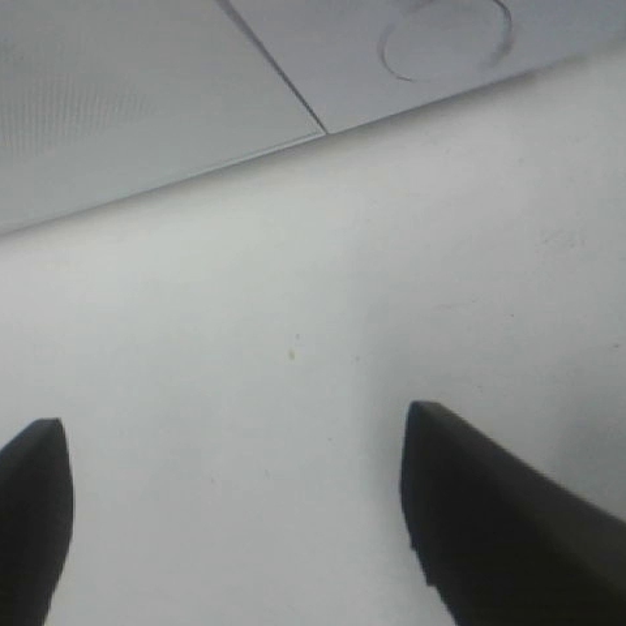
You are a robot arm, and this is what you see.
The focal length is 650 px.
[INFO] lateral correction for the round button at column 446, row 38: right
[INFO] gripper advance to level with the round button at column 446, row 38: 92 mm
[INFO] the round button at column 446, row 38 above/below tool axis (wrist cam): up 72 mm
